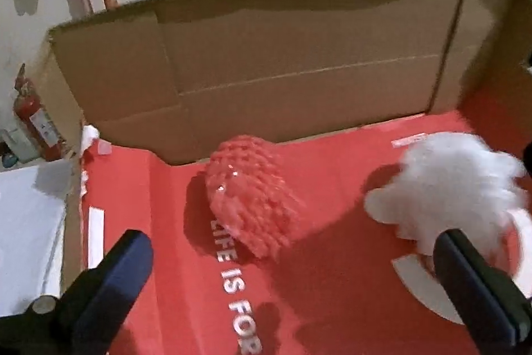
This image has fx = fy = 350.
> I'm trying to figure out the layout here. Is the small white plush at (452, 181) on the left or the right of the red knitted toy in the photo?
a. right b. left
a
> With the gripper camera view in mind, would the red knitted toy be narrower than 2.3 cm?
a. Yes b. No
b
